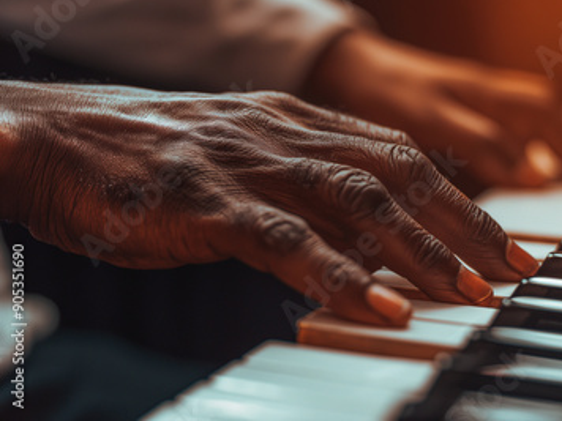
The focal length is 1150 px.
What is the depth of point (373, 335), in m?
0.371
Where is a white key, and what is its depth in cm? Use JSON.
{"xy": [384, 338], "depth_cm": 36.8}
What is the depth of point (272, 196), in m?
0.422
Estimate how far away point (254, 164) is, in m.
0.425
